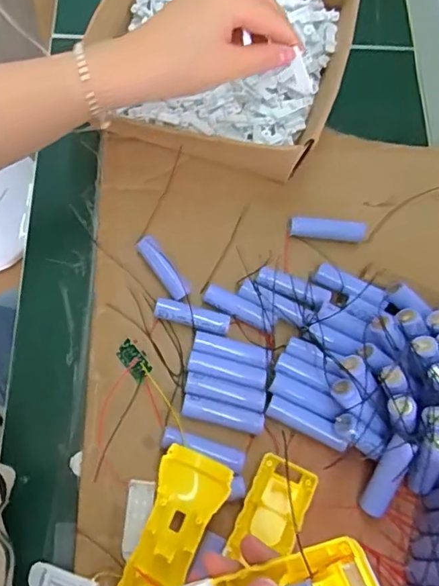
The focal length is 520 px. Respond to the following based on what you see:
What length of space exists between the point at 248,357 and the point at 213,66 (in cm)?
23.0

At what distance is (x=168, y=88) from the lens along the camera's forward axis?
0.379 meters

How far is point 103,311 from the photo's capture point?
0.467m

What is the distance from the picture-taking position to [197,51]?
367mm

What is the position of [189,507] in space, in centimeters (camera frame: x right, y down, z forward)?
(-2.6, 16.0, 39.4)

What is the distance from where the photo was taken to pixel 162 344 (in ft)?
1.518

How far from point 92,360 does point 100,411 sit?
0.046m

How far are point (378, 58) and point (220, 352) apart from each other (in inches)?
14.47

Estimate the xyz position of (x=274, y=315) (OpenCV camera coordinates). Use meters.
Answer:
(0.043, 0.019, 0.469)

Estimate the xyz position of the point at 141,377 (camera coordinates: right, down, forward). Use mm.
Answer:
(-69, 72, 440)

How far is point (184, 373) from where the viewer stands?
446 mm

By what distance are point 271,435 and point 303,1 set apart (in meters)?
0.425

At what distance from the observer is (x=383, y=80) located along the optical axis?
590 millimetres

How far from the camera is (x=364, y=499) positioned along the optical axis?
0.424m

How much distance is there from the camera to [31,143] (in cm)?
38.6

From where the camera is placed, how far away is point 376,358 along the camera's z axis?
17.04 inches
